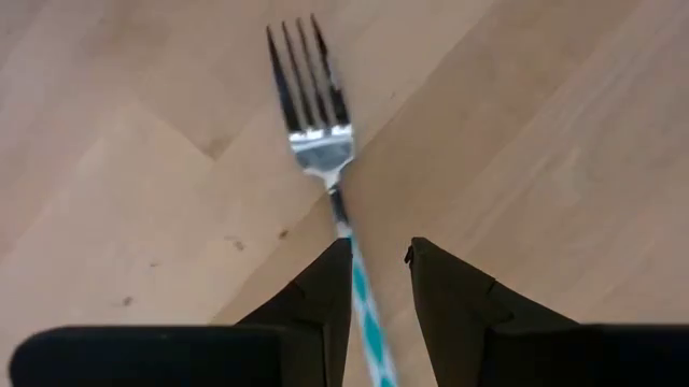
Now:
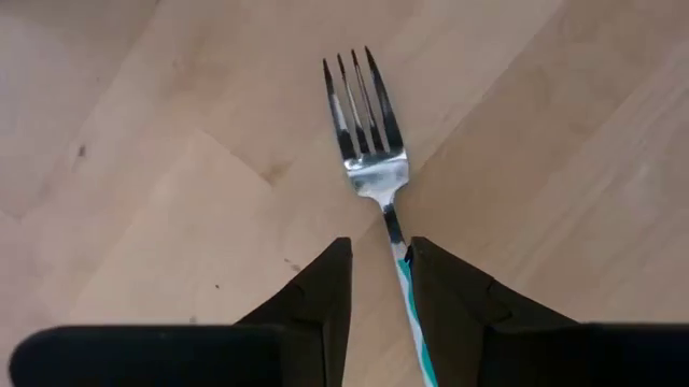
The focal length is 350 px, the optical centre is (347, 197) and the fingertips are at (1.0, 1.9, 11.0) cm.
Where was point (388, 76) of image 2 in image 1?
[335, 49]
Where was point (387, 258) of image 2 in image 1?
[331, 236]
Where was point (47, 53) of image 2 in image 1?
out of view
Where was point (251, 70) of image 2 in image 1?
[188, 34]
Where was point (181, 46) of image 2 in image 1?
[107, 1]
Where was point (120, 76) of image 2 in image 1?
[34, 29]
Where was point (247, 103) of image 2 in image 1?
[184, 71]
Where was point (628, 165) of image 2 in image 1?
[558, 154]
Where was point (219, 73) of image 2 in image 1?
[152, 35]
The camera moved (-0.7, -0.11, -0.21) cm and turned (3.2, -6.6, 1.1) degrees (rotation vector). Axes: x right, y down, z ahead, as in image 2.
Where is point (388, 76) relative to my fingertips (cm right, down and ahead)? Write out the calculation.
In image 1: (335, 49)
Lens distortion: small
Corrected for the turn = (335, 49) rotated by (-3.2, 6.6, -1.1) degrees = (373, 71)
Shift in x = 373 - 388 = -15 px
Pixels from centre = 373 - 347 = 26 px
Depth = (focal length · move right - pixels from centre · move ahead) / shift = (350 · (-0.7) - 26 · (-0.21)) / (-15) = (-245 - (-5.46)) / (-15) = -239.54 / (-15) = 16.0 cm
Right of the camera = (x - centre x) · depth / focal length = (388 - 347) · 16.0 / 350 = 1.9 cm
Down from the camera = (y - centre y) · depth / focal length = (76 - 197) · 16.0 / 350 = -5.5 cm
From the fingertips = (right, down, depth) - fingertips = (1.9, -5.5, 16.0) - (1.0, 1.9, 11.0) = (0.9, -7.4, 5.0) cm
Between the fingers? no
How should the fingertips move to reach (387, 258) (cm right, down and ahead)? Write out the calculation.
In image 1: (331, 236)
Lens distortion: small
Corrected for the turn = (331, 236) rotated by (-3.2, 6.6, -1.1) degrees = (372, 256)
Shift in x = 372 - 387 = -15 px
Pixels from centre = 372 - 347 = 25 px
Depth = (focal length · move right - pixels from centre · move ahead) / shift = (350 · (-0.7) - 25 · (-0.21)) / (-15) = (-245 - (-5.25)) / (-15) = -239.75 / (-15) = 16.0 cm
Right of the camera = (x - centre x) · depth / focal length = (387 - 347) · 16.0 / 350 = 1.8 cm
Down from the camera = (y - centre y) · depth / focal length = (258 - 197) · 16.0 / 350 = 2.8 cm
From the fingertips = (right, down, depth) - fingertips = (1.8, 2.8, 16.0) - (1.0, 1.9, 11.0) = (0.8, 0.9, 5.0) cm
Between the fingers? no
